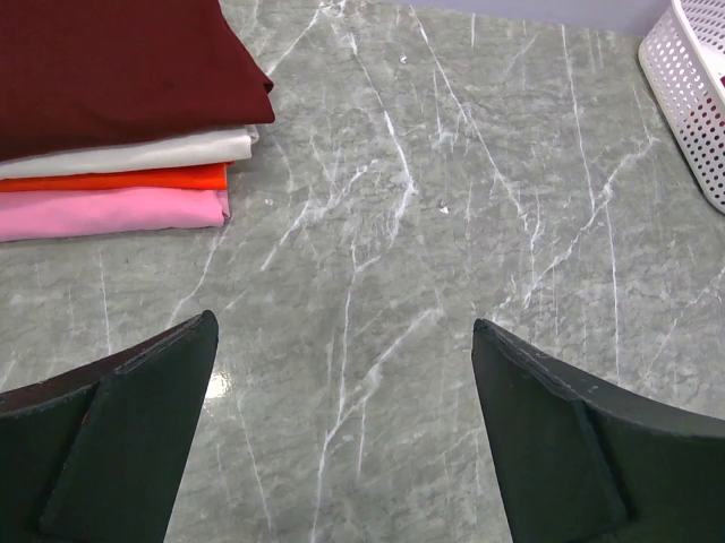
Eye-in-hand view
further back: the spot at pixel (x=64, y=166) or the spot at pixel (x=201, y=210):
The spot at pixel (x=201, y=210)
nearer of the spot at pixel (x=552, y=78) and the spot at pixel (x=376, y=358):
The spot at pixel (x=376, y=358)
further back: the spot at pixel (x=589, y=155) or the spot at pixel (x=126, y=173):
The spot at pixel (x=589, y=155)
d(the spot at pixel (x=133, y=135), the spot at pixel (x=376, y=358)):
0.25 meters
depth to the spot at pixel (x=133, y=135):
0.29 meters
